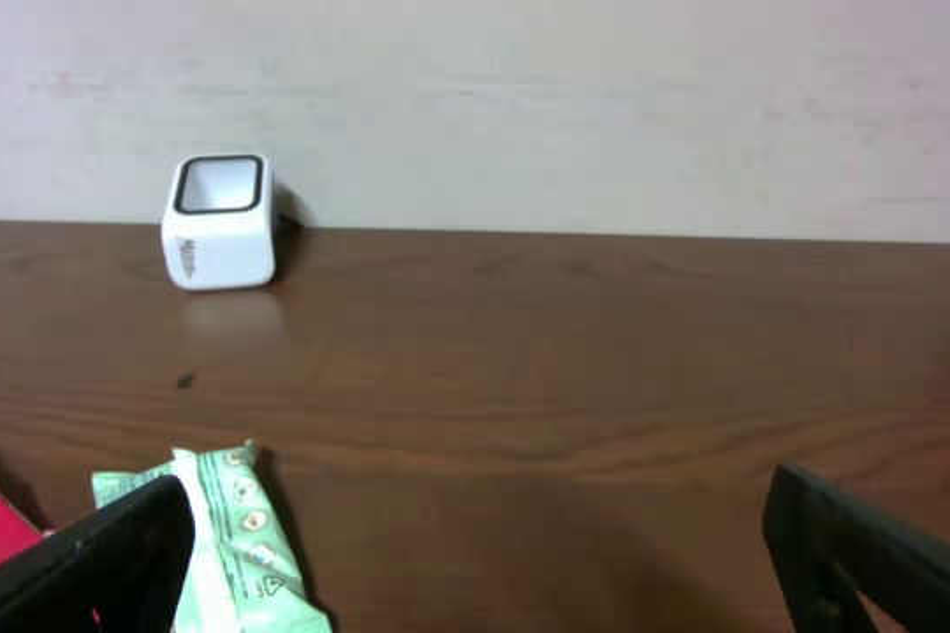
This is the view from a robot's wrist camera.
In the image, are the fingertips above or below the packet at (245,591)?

Above

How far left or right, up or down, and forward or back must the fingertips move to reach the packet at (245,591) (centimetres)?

Left by 9.2 cm, down by 12.9 cm, forward by 9.2 cm

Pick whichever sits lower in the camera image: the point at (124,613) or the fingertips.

The point at (124,613)

